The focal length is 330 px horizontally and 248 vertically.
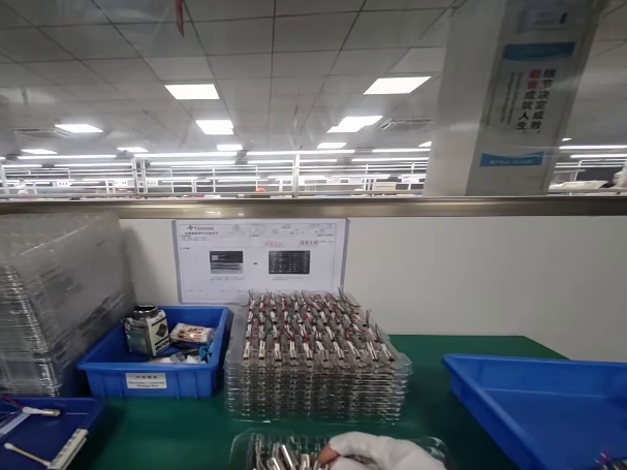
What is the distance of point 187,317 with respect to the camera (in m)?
0.584

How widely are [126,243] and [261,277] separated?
0.259m

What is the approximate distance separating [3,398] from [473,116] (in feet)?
10.061

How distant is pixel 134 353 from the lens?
1.547 ft

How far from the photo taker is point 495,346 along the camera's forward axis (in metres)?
0.632

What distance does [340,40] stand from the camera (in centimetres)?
309.4

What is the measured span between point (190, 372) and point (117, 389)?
0.104 m

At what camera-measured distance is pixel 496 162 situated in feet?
9.439

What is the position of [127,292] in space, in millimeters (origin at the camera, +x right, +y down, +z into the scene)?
(-331, 134, 519)

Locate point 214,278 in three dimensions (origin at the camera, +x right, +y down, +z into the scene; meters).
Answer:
(-0.186, 0.108, 0.586)

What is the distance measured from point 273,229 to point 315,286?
162 millimetres

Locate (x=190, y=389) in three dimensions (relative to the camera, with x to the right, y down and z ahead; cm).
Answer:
(-15.5, 26.5, 37.0)

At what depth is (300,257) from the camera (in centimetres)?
60.6

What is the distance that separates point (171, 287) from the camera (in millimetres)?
578

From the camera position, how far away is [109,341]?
1.437 feet

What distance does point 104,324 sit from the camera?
433 mm
